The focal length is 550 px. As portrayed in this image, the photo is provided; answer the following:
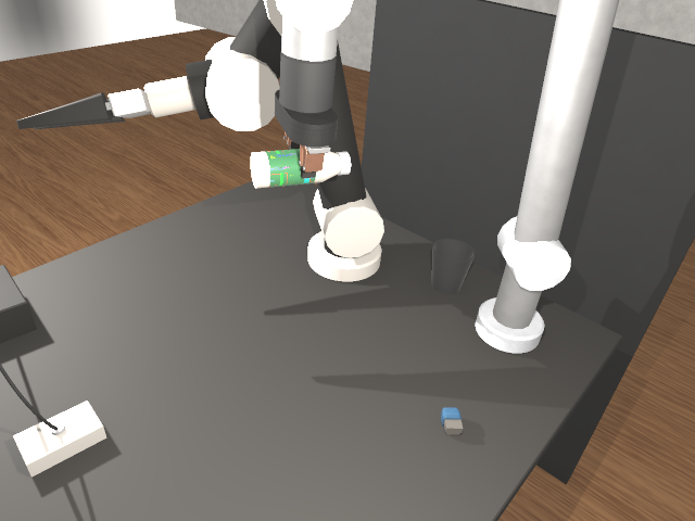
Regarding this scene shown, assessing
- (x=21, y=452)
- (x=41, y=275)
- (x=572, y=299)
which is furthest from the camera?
(x=572, y=299)

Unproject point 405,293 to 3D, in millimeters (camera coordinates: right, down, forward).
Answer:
(102, 58, 972)

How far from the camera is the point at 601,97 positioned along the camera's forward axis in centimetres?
109.5

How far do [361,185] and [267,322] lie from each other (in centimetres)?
27.4

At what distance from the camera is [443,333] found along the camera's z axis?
0.894m

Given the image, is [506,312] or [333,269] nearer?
[506,312]

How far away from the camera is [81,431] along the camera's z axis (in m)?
0.667

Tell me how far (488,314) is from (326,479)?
1.242 feet

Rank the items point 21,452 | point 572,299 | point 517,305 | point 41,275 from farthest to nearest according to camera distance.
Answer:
1. point 572,299
2. point 41,275
3. point 517,305
4. point 21,452

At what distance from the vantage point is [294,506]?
637 millimetres

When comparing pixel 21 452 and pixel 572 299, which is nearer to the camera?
pixel 21 452

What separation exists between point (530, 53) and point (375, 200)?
614 millimetres

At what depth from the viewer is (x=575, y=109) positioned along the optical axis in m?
0.655

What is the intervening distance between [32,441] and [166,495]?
0.175m

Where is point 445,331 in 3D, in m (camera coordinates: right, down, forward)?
(0.160, 0.116, 0.898)

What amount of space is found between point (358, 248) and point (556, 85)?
42.5cm

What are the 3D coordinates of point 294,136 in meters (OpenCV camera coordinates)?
(-0.060, -0.141, 0.624)

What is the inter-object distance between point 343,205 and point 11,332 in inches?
21.17

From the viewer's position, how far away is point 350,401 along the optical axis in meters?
0.768

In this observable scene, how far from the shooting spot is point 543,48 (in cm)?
113.0

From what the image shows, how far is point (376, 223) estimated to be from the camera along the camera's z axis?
936 mm

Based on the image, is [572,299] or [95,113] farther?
[572,299]

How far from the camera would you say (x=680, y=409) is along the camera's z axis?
183.5cm
